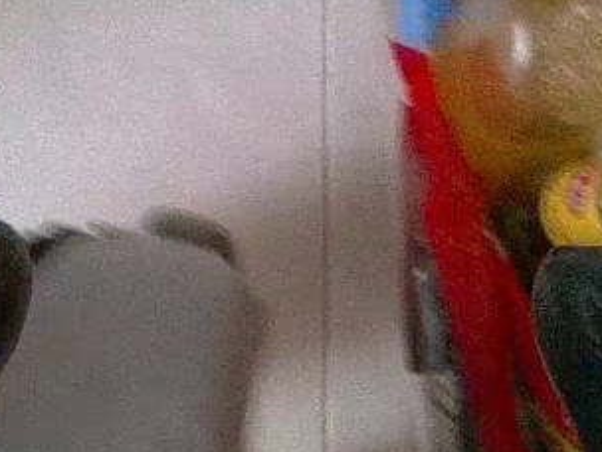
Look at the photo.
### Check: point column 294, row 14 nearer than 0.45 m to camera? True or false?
False.

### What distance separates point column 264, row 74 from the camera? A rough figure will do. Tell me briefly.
I'd estimate 0.59 m.

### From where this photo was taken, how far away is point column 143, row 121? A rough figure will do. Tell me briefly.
The depth is 0.57 m.

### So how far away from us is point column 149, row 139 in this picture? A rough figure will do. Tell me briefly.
I'd estimate 0.58 m.

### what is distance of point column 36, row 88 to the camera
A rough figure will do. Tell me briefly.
Roughly 0.56 m.

